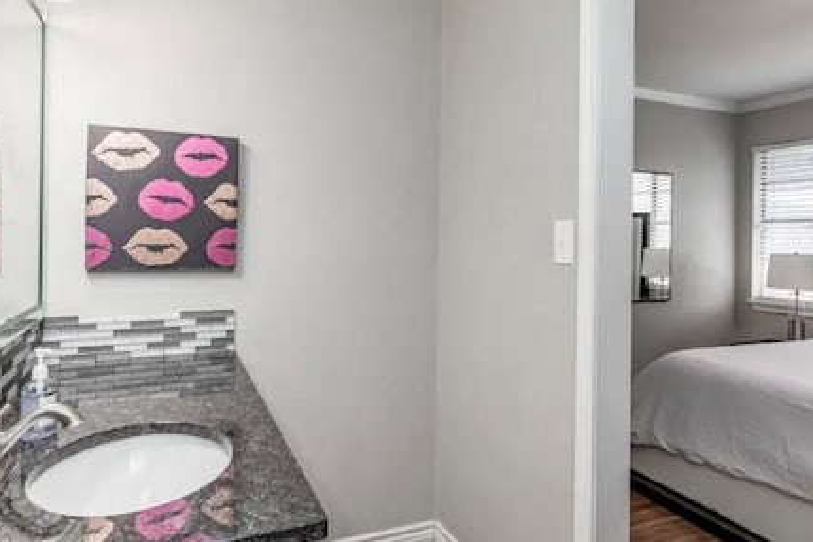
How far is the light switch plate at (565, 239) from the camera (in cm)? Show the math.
Opposite edges: (564, 219), (564, 264)
Real span ~ 13.3 cm
Span in pixels = 264 - 219 = 45 px
Focal length ~ 570 px
Depth = focal length * real span / span in pixels = 570 * 13.3 / 45 = 168.5 cm
